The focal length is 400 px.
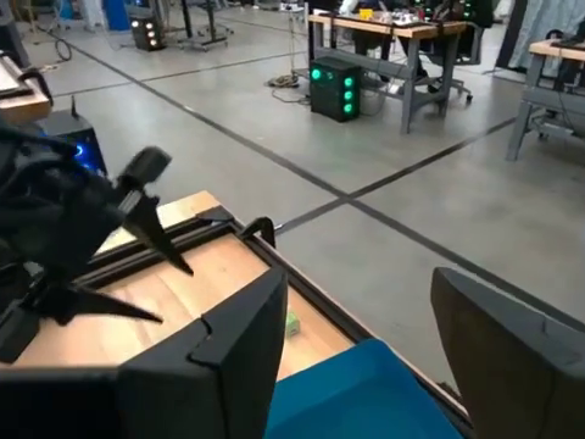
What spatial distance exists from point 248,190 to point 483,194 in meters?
1.573

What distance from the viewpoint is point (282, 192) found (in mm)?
2656

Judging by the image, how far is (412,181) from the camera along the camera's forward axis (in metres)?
2.715

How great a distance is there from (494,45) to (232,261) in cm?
632.0

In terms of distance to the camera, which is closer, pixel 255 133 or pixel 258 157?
pixel 258 157

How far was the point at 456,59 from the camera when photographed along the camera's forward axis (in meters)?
3.643

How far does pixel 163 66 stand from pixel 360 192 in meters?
3.906

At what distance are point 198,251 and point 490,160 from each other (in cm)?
281.4

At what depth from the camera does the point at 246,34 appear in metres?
6.452

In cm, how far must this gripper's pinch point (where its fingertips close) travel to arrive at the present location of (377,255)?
202.3

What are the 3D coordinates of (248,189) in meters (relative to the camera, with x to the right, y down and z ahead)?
(-0.289, -0.201, 2.684)

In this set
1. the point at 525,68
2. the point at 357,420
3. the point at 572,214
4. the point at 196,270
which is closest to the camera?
the point at 357,420

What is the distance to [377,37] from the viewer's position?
350.7 centimetres

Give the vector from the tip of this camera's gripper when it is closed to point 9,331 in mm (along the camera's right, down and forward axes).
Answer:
(-207, 56, 172)

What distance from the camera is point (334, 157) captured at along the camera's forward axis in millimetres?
3061

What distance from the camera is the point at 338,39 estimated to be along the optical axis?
12.457 ft

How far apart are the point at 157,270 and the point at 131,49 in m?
6.384

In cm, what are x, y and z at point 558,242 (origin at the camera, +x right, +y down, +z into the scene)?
(150.3, 12.7, 209.8)

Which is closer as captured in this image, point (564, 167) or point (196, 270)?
point (196, 270)

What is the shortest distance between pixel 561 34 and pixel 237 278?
10.463ft

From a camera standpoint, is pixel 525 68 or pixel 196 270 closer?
pixel 196 270

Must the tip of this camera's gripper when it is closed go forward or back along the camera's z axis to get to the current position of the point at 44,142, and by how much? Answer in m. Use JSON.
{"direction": "forward", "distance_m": 0.170}

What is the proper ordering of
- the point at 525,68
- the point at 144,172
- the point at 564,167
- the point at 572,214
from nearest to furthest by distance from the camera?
the point at 144,172 → the point at 572,214 → the point at 564,167 → the point at 525,68

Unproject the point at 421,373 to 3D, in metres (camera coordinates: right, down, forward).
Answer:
(0.173, 0.206, 0.517)

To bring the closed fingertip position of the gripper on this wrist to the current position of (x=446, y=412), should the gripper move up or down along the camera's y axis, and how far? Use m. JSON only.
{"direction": "down", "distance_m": 0.220}

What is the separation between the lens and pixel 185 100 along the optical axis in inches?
167.14

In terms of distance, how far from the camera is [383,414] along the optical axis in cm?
49.0
